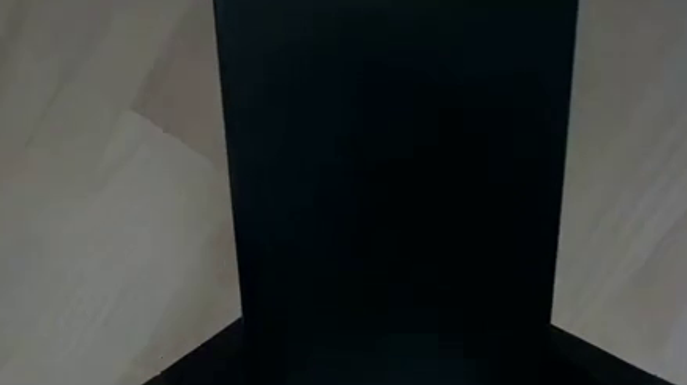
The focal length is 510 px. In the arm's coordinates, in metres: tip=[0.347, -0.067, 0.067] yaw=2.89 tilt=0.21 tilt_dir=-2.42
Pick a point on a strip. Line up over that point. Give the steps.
Strip: pixel (393, 193)
Going straight down, the gripper lands at: (391, 328)
Offset right in the picture ~ -0.007 m
Offset up in the picture ~ 0.031 m
Picture right, in the arm's axes = (cos(yaw), sin(yaw)) = (cos(2.89), sin(2.89)) = (-0.969, 0.249)
Picture up, in the arm's axes = (-sin(yaw), cos(yaw)) = (-0.249, -0.969)
Move = offset right * picture right + offset up * picture up = -0.007 * (-0.969, 0.249) + 0.031 * (-0.249, -0.969) = (-0.001, -0.032) m
Target = tip + move = (0.347, -0.067) + (-0.001, -0.032) = (0.346, -0.099) m
Length of the move = sqrt((-0.001)**2 + (-0.032)**2) = 0.032 m
Lined up before the move (within 0.02 m)? 0.032 >= 0.02, so no
